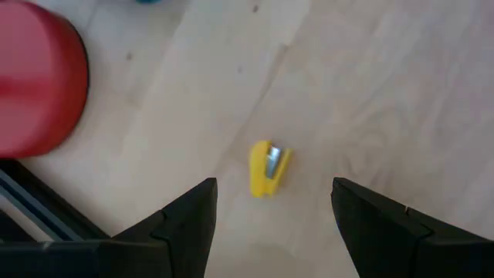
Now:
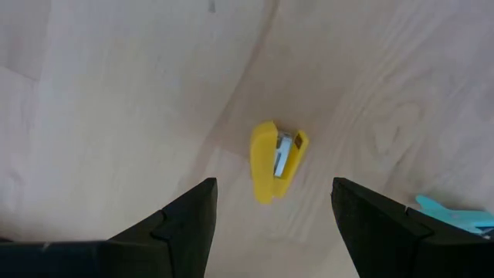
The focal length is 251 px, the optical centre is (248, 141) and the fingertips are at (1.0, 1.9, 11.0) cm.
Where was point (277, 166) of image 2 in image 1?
[268, 169]
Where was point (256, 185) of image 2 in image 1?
[252, 185]
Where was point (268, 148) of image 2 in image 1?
[261, 153]
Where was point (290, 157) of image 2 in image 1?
[278, 162]
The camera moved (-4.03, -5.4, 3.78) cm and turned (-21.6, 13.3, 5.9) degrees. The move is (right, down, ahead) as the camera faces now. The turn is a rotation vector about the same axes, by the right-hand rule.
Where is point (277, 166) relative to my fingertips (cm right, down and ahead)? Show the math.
Same point in image 1: (268, 169)
Lens distortion: small
With the camera's turn undone = (268, 169) rotated by (21.6, -13.3, -5.9) degrees = (206, 73)
Shift in y = 73 - 166 = -93 px
Pixels from centre = 73 - 141 = -68 px
Depth = (focal length · move down - pixels from centre · move ahead) / shift = (251 · (-5.4) - (-68) · 3.78) / (-93) = (-1355.4 - (-257.04)) / (-93) = -1098.36 / (-93) = 11.8 cm
Right of the camera = (x - centre x) · depth / focal length = (277 - 248) · 11.8 / 251 = 1.4 cm
Down from the camera = (y - centre y) · depth / focal length = (166 - 141) · 11.8 / 251 = 1.2 cm
Offset = (right, down, depth) - fingertips = (1.4, 1.2, 11.8) - (1.0, 1.9, 11.0) = (0.4, -0.7, 0.8) cm
Would closing now pinch that exact spot? maybe
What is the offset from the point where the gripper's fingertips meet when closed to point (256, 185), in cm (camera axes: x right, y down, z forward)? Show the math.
Same point in image 1: (252, 185)
Lens distortion: small
With the camera's turn undone = (252, 185) rotated by (21.6, -13.3, -5.9) degrees = (192, 91)
Shift in y = 91 - 185 = -94 px
Pixels from centre = 91 - 141 = -50 px
Depth = (focal length · move down - pixels from centre · move ahead) / shift = (251 · (-5.4) - (-50) · 3.78) / (-94) = (-1355.4 - (-189)) / (-94) = -1166.4 / (-94) = 12.4 cm
Right of the camera = (x - centre x) · depth / focal length = (256 - 248) · 12.4 / 251 = 0.4 cm
Down from the camera = (y - centre y) · depth / focal length = (185 - 141) · 12.4 / 251 = 2.2 cm
Offset = (right, down, depth) - fingertips = (0.4, 2.2, 12.4) - (1.0, 1.9, 11.0) = (-0.6, 0.3, 1.4) cm
Would closing now pinch that exact spot? maybe
